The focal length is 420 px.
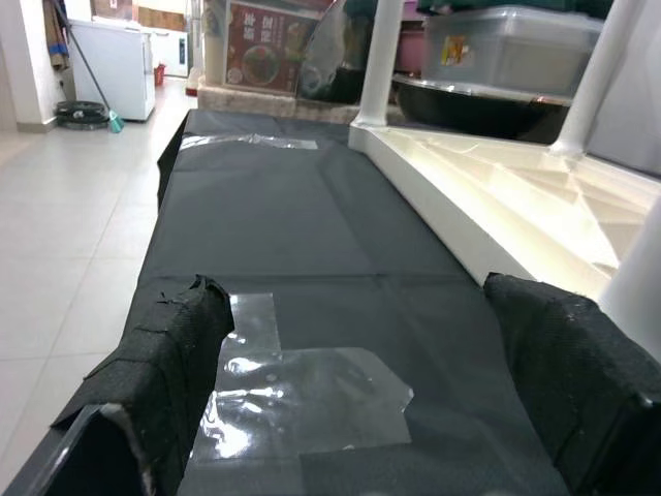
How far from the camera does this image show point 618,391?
0.207 ft

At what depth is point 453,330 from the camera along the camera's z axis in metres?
0.237

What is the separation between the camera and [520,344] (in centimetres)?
9.0

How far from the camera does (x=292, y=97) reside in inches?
42.69

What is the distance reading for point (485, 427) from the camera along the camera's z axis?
17.6cm

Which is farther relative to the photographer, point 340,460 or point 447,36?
point 447,36

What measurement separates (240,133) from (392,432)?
1.657 ft

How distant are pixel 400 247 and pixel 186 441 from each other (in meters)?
0.263

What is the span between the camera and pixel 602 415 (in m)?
0.065

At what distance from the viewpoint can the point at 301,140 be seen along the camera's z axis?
0.606 meters

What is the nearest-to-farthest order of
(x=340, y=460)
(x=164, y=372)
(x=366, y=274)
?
1. (x=164, y=372)
2. (x=340, y=460)
3. (x=366, y=274)

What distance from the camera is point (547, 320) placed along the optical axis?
81 millimetres

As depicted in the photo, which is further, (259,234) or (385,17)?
(385,17)

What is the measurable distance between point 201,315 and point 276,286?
16.6cm

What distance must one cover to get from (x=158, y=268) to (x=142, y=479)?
0.209 m

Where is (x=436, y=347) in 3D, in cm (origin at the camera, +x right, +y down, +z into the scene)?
(5.1, 5.0, 22.0)

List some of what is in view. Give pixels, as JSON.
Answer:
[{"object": "crumpled clear plastic bag", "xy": [301, 397]}]

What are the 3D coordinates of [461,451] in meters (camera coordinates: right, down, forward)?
(0.047, 0.077, 0.164)
